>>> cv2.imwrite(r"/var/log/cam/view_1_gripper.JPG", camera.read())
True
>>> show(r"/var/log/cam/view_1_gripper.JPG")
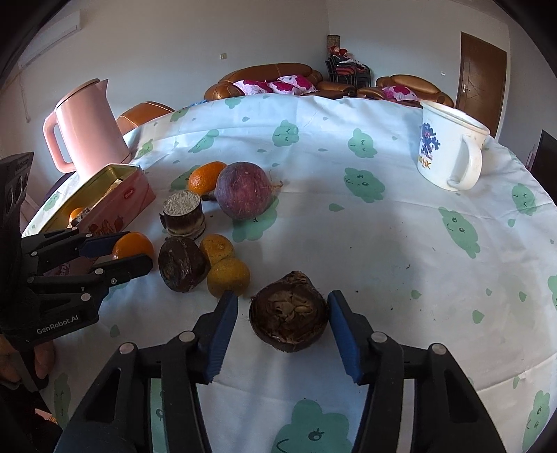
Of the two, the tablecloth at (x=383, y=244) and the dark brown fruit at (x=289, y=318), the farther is the tablecloth.
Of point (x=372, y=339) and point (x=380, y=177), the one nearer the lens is point (x=372, y=339).
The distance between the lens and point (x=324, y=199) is 20 cm.
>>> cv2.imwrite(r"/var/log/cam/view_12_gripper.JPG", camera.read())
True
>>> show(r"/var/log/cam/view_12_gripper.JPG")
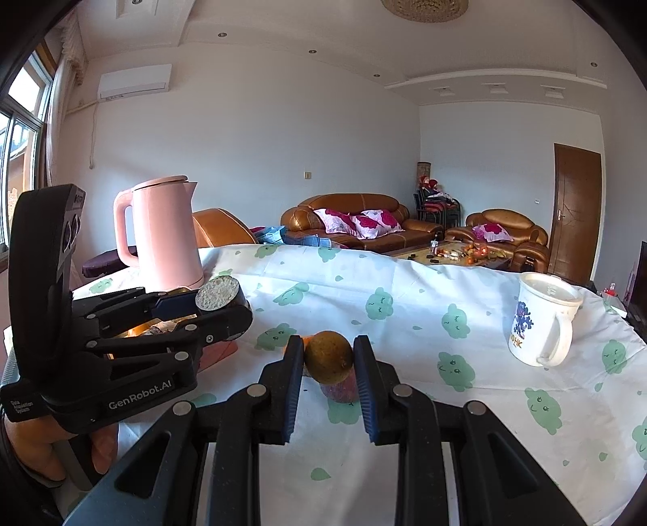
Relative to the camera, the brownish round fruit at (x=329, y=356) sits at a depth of 11 cm.
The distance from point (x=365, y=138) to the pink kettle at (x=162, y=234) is 365 cm.
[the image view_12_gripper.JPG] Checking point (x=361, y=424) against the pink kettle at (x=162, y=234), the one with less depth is point (x=361, y=424).
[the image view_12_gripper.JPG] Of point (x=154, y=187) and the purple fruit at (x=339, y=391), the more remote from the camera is point (x=154, y=187).
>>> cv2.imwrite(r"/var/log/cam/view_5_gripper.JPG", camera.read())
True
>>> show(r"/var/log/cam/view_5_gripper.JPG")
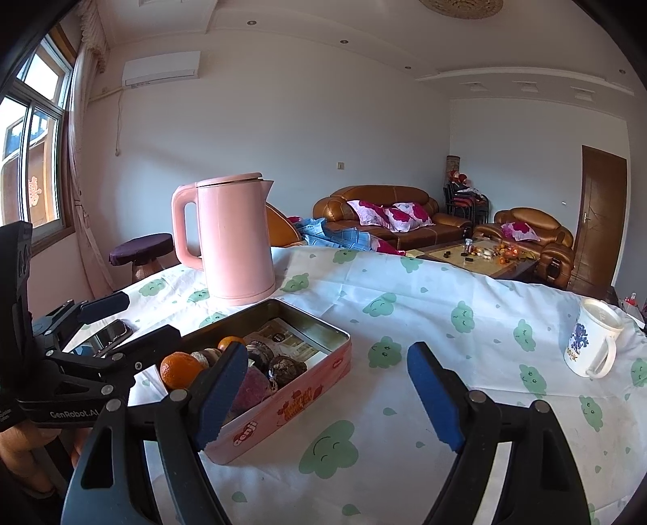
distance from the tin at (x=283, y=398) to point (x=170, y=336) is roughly 12 cm
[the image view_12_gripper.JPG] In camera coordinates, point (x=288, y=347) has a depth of 11 cm.
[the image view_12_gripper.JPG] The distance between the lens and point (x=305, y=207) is 277 cm.
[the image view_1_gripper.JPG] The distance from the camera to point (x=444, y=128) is 16 cm.
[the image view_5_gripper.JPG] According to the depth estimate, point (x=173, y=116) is 167 cm from the camera.
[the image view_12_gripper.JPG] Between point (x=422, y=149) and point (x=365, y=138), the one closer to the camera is point (x=365, y=138).
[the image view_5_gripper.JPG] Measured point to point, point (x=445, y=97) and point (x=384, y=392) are 518 cm apart.
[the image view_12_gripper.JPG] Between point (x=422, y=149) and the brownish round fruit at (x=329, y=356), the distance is 501 cm.
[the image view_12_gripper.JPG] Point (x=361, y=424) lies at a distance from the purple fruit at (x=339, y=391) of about 4 cm.
